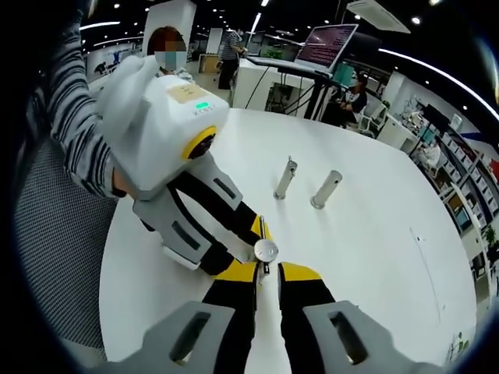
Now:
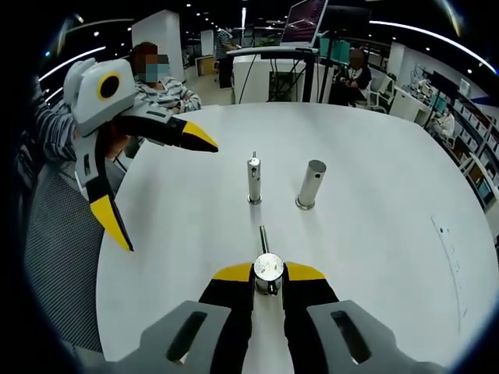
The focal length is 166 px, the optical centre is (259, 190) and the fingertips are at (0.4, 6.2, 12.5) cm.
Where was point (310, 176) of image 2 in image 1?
[330, 182]
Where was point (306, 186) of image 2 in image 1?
[323, 189]
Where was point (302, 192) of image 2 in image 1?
[318, 194]
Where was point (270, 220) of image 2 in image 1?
[292, 214]
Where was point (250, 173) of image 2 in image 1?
[288, 172]
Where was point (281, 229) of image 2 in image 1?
[301, 222]
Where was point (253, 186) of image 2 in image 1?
[285, 184]
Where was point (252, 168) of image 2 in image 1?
[291, 168]
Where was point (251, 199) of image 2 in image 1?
[277, 194]
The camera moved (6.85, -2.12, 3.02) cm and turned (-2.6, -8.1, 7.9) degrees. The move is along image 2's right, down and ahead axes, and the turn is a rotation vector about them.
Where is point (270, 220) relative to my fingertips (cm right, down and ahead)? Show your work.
Same point in image 1: (292, 214)
Lens distortion: small
With the camera's turn undone = (292, 214) rotated by (2.6, 8.1, -7.9) degrees = (320, 201)
Parallax in x = 320 - 270 = 50 px
Pixels from centre = 320 - 259 = 61 px
Depth = (focal length · move right - pixels from centre · move ahead) / parallax = (166 · 6.85 - 61 · 3.02) / 50 = (1137.1 - 184.22) / 50 = 952.88 / 50 = 19.1 cm
Right of the camera = (x - centre x) · depth / focal length = (270 - 259) · 19.1 / 166 = 1.3 cm
Down from the camera = (y - centre y) · depth / focal length = (220 - 190) · 19.1 / 166 = 3.5 cm
From the fingertips = (right, down, depth) - fingertips = (1.3, 3.5, 19.1) - (0.4, 6.2, 12.5) = (0.9, -2.7, 6.6) cm
Would the fingertips close on that exact spot? no
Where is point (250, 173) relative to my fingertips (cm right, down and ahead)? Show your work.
Same point in image 1: (288, 172)
Lens distortion: small
With the camera's turn undone = (288, 172) rotated by (2.6, 8.1, -7.9) degrees = (310, 158)
Parallax in x = 310 - 250 = 60 px
Pixels from centre = 310 - 259 = 51 px
Depth = (focal length · move right - pixels from centre · move ahead) / parallax = (166 · 6.85 - 51 · 3.02) / 60 = (1137.1 - 154.02) / 60 = 983.08 / 60 = 16.4 cm
Right of the camera = (x - centre x) · depth / focal length = (250 - 259) · 16.4 / 166 = -0.9 cm
Down from the camera = (y - centre y) · depth / focal length = (173 - 190) · 16.4 / 166 = -1.7 cm
From the fingertips = (right, down, depth) - fingertips = (-0.9, -1.7, 16.4) - (0.4, 6.2, 12.5) = (-1.3, -7.9, 3.9) cm
Would the fingertips close on that exact spot? no
